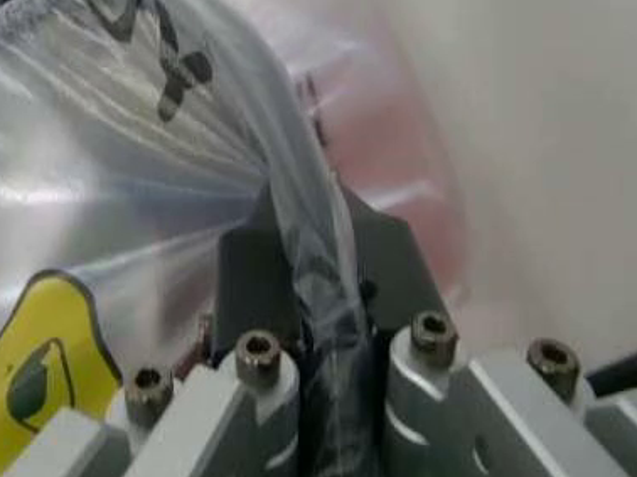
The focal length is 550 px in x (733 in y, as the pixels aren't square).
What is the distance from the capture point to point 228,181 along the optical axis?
0.472 ft

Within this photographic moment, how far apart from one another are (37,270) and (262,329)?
9.8 centimetres

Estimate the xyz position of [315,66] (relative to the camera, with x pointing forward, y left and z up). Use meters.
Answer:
(0.294, 0.002, 0.069)

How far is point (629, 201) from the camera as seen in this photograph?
399 millimetres

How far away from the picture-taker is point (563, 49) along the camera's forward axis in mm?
361

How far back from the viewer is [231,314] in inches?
3.95

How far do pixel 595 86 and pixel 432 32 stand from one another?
108 millimetres

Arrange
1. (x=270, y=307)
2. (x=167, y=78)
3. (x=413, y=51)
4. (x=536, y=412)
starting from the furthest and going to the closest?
(x=413, y=51)
(x=167, y=78)
(x=270, y=307)
(x=536, y=412)

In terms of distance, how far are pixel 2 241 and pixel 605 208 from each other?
38.1cm

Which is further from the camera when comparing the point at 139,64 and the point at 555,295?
the point at 555,295

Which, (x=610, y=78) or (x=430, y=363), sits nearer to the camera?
(x=430, y=363)

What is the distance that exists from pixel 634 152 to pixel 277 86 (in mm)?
345

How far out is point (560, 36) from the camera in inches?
14.06

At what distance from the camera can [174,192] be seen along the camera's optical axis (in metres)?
0.15

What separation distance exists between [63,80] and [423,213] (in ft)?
0.66

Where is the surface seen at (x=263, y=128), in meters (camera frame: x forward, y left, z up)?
(0.113, 0.012, 0.017)

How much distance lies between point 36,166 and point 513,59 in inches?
11.82

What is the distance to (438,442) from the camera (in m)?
0.09

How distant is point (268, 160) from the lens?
115 millimetres

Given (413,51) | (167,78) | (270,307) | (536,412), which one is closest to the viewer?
(536,412)

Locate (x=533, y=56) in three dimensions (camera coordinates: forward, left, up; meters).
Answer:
(0.362, -0.134, 0.087)

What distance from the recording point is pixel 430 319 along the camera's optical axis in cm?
9.9
